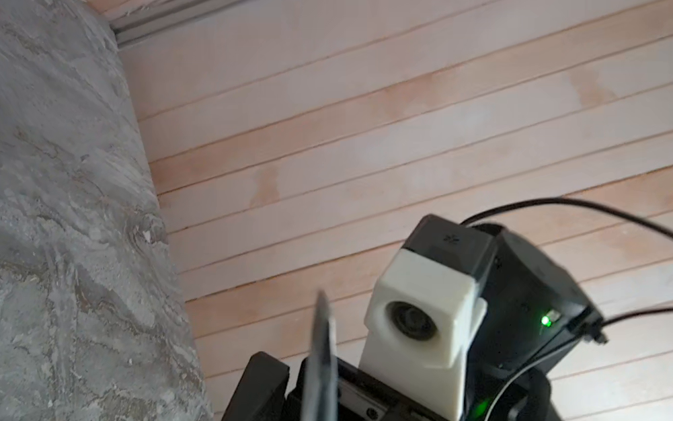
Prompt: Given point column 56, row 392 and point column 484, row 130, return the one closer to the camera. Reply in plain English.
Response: Should be point column 56, row 392.

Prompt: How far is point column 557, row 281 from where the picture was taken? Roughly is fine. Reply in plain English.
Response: Looks like 263 mm.

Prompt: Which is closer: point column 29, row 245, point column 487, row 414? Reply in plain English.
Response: Point column 487, row 414 sits closer.

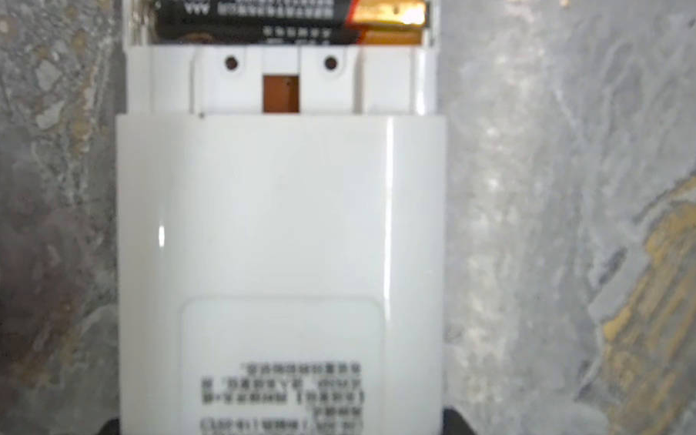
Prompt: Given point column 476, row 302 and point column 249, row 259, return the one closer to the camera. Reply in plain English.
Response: Should be point column 249, row 259.

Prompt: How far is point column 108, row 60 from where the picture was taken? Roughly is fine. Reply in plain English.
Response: Looks like 89 mm.

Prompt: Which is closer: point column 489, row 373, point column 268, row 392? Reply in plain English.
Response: Point column 268, row 392 sits closer.

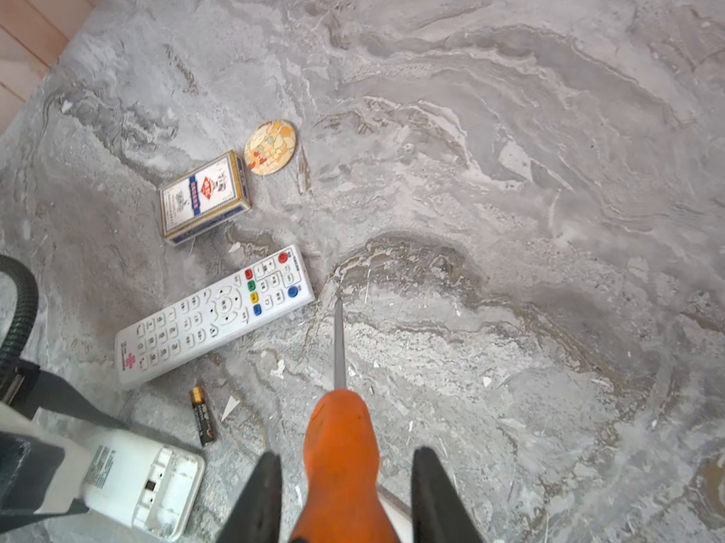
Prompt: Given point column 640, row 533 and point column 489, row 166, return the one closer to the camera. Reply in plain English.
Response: Should be point column 640, row 533.

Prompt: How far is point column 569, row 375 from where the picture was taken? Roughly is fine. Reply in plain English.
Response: Looks like 266 mm.

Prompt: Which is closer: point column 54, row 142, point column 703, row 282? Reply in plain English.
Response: Point column 703, row 282 sits closer.

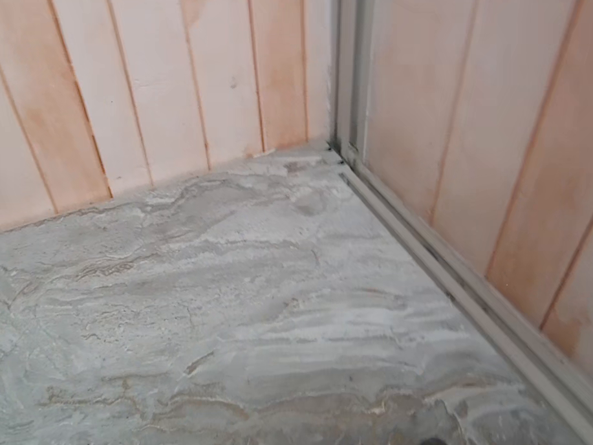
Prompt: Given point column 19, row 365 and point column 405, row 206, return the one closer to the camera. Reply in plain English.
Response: Should be point column 19, row 365.

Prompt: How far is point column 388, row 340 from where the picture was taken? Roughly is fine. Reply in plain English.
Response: Looks like 306 mm.

